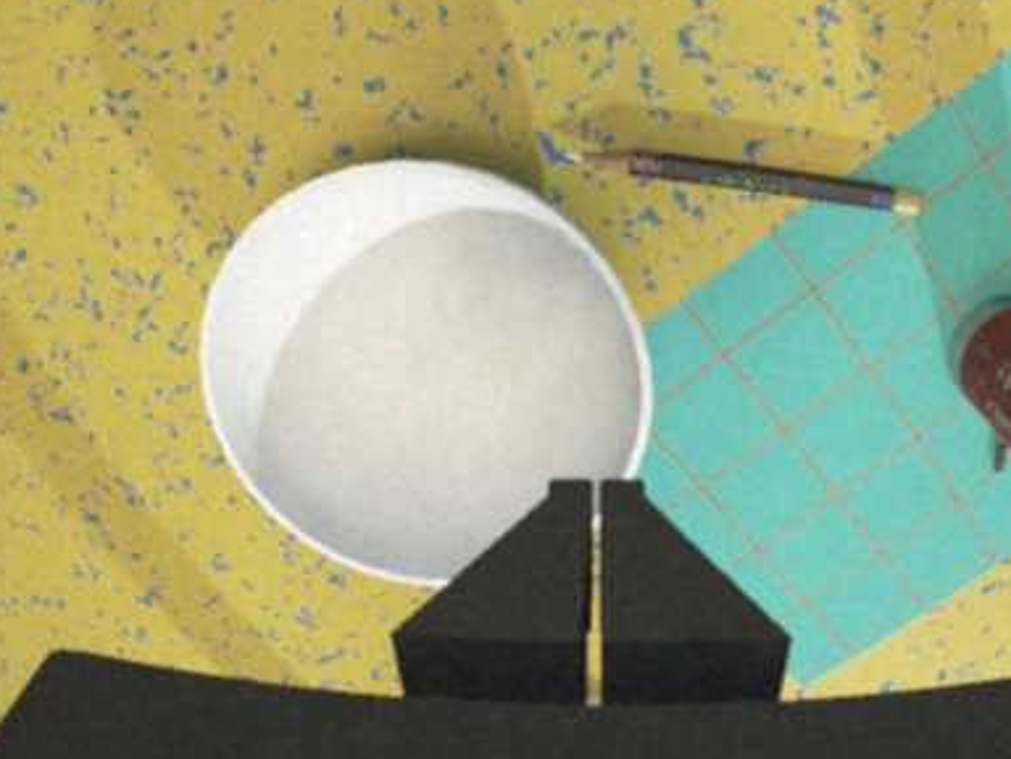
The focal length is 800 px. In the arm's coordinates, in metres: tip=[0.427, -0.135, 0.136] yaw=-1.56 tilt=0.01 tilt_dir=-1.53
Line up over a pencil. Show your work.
Pencil: pixel (759, 180)
Spot straight below the gripper: (598, 280)
Offset right in the picture ≈ 0.060 m
Offset up in the picture ≈ 0.031 m
Picture right, in the arm's axes = (cos(yaw), sin(yaw)) = (cos(-1.56), sin(-1.56)) = (0.011, -1.000)
Picture up, in the arm's axes = (-sin(yaw), cos(yaw)) = (1.000, 0.011)
Move = offset right × picture right + offset up × picture up = 0.060 × (0.011, -1.000) + 0.031 × (1.000, 0.011) = (0.032, -0.060) m
New position = tip + move = (0.427, -0.135) + (0.032, -0.060) = (0.459, -0.195) m
Distance to move = √(0.032² + (-0.060)²) = 0.068 m
Lined up before moving (within 0.02 m)? 0.068 ≥ 0.02, so no
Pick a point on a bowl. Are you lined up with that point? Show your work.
Bowl: pixel (419, 365)
Spot straight below the gripper: (598, 280)
Offset right in the picture ≈ -0.075 m
Offset up in the picture ≈ -0.047 m
Picture right, in the arm's axes = (cos(yaw), sin(yaw)) = (cos(-1.56), sin(-1.56)) = (0.011, -1.000)
Picture up, in the arm's axes = (-sin(yaw), cos(yaw)) = (1.000, 0.011)
Move = offset right × picture right + offset up × picture up = -0.075 × (0.011, -1.000) + (-0.047) × (1.000, 0.011) = (-0.048, 0.074) m
New position = tip + move = (0.427, -0.135) + (-0.048, 0.074) = (0.379, -0.061) m
Distance to move = √((-0.048)² + 0.074²) = 0.088 m
Lined up (within 0.02 m)? 0.088 ≥ 0.02, so no
